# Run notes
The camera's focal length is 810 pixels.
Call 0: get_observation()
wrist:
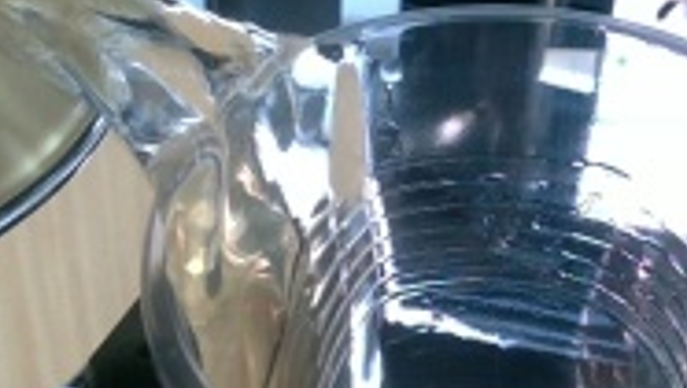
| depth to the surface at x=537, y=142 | 13 cm |
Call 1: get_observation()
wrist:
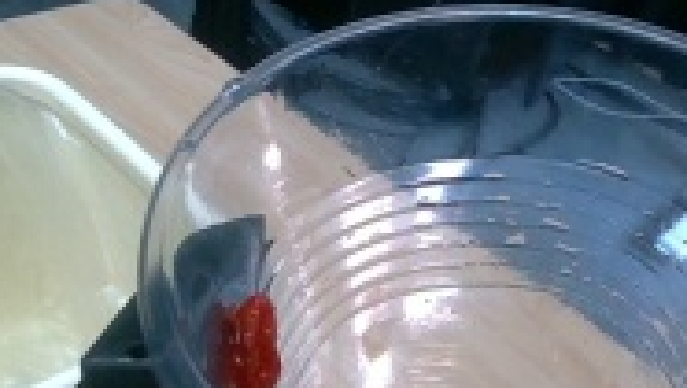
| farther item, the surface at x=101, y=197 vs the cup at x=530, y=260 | the surface at x=101, y=197 |
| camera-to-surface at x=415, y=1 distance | 161 cm |
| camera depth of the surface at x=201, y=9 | 170 cm |
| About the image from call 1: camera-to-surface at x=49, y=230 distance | 37 cm |
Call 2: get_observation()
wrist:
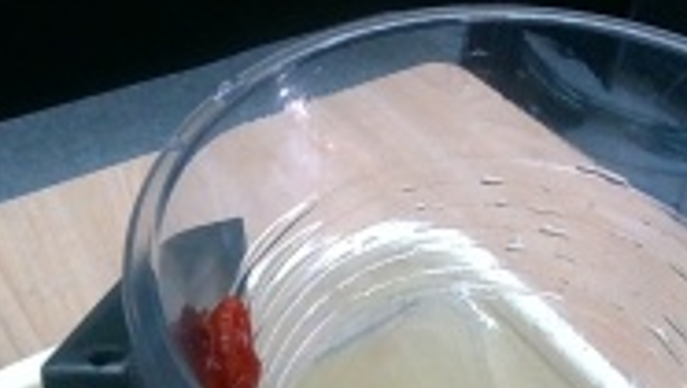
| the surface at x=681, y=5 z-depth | 143 cm |
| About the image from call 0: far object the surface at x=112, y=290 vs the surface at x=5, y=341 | the surface at x=112, y=290 |
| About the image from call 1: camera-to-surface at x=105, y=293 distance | 36 cm |
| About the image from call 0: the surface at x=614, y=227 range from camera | 13 cm |
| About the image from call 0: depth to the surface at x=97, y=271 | 40 cm |
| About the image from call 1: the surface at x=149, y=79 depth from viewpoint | 62 cm |
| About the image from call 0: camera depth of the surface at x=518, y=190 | 13 cm |
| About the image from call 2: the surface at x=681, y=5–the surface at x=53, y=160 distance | 116 cm |
